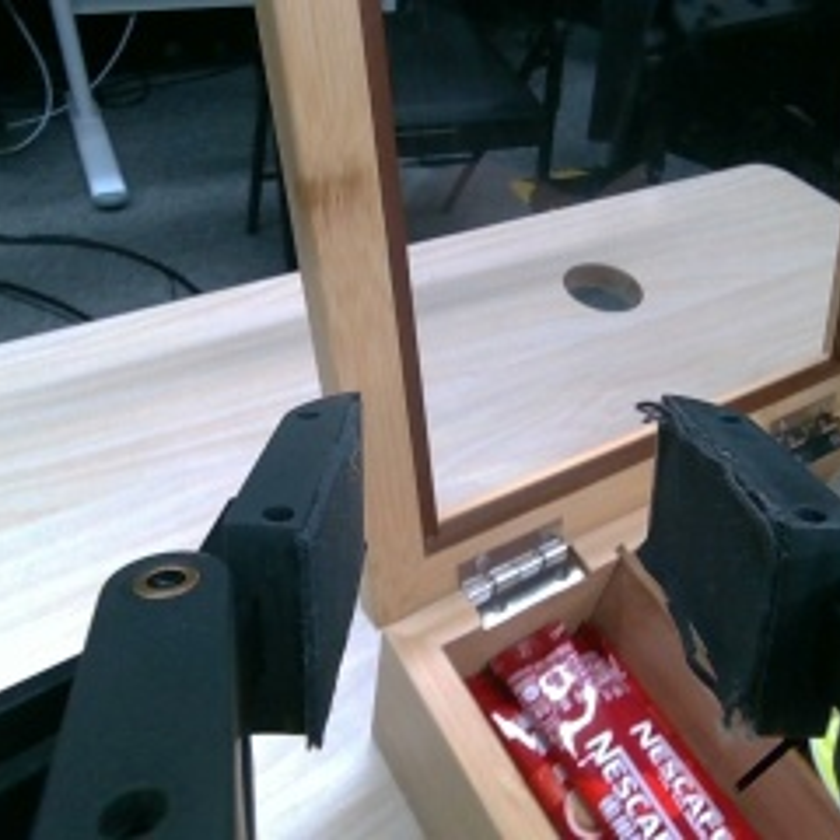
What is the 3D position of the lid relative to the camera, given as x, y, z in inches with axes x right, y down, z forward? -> 0.1, -0.8, 8.1
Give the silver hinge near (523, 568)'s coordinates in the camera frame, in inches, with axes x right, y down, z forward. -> 0.9, 1.8, 9.1
